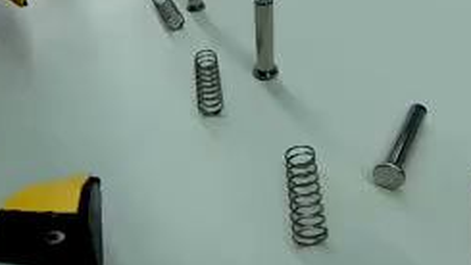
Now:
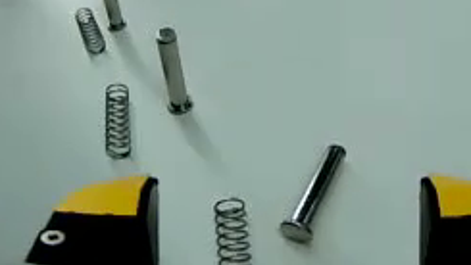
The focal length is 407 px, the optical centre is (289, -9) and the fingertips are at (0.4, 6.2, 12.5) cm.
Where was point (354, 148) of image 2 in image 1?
[433, 111]
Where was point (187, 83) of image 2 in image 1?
[271, 55]
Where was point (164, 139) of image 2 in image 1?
[253, 100]
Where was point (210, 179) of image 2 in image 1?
[300, 135]
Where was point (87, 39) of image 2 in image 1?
[165, 16]
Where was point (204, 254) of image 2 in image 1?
[281, 200]
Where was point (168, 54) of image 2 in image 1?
[263, 17]
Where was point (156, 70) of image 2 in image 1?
[239, 42]
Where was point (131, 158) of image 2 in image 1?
[222, 116]
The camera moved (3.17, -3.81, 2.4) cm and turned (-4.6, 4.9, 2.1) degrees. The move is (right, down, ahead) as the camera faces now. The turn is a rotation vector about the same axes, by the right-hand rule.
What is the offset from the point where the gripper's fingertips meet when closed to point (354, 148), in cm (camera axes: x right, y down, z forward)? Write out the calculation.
In image 1: (433, 111)
Lens distortion: large, but it mostly cancels out here
With the camera's turn undone = (433, 111) rotated by (4.6, -4.9, -2.1) degrees = (396, 69)
Shift in y = 69 − 148 = -79 px
Pixels from centre = 69 − (-9) = 78 px
Depth = (focal length × move down − pixels from centre × move ahead) ÷ shift = (407 × (-3.81) − 78 × 2.4) ÷ (-79) = (-1550.67 − 187.2) ÷ (-79) = -1737.87 ÷ (-79) = 22.0 cm
Right of the camera ≈ 3.7 cm
Down from the camera ≈ 9.1 cm
From the fingertips = (right, down, depth) − fingertips = (3.7, 9.1, 22.0) − (0.4, 6.2, 12.5) = (3.3, 2.9, 9.5) cm
Is that point where the fingertips would close? no
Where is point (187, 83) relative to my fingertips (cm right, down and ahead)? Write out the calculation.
In image 1: (271, 55)
Lens distortion: small
With the camera's turn undone = (271, 55) rotated by (4.6, -4.9, -2.1) degrees = (238, 23)
Shift in y = 23 − 83 = -60 px
Pixels from centre = 23 − (-9) = 32 px
Depth = (focal length × move down − pixels from centre × move ahead) ÷ shift = (407 × (-3.81) − 32 × 2.4) ÷ (-60) = (-1550.67 − 76.8) ÷ (-60) = -1627.47 ÷ (-60) = 27.1 cm
Right of the camera ≈ -7.1 cm
Down from the camera ≈ 6.4 cm
From the fingertips = (right, down, depth) − fingertips = (-7.1, 6.4, 27.1) − (0.4, 6.2, 12.5) = (-7.5, 0.2, 14.6) cm
Is that point where the fingertips would close? no
